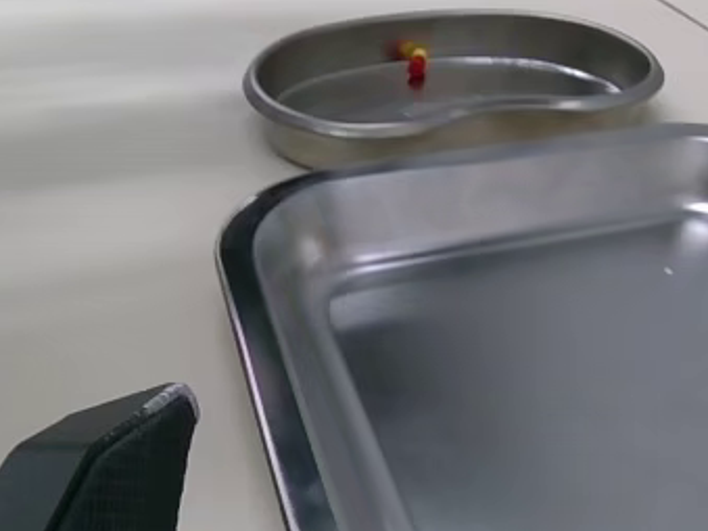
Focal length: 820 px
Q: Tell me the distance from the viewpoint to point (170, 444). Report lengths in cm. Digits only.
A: 9.3
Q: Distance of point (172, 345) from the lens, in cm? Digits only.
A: 24.2
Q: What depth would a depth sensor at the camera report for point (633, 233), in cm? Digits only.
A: 28.8
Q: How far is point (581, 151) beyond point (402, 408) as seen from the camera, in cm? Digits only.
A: 7.2
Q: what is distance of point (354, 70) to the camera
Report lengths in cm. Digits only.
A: 40.4
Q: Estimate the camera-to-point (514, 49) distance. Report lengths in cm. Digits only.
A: 40.9
